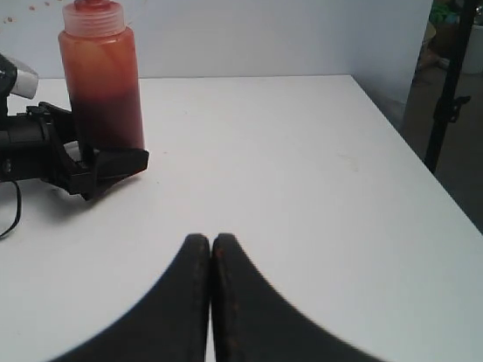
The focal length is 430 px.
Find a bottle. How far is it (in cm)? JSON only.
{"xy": [101, 80], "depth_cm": 42.9}
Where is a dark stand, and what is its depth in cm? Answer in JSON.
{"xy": [449, 89], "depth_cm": 71.8}
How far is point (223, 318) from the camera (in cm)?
8.3
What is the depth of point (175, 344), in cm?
6.3
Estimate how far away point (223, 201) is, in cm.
43.1
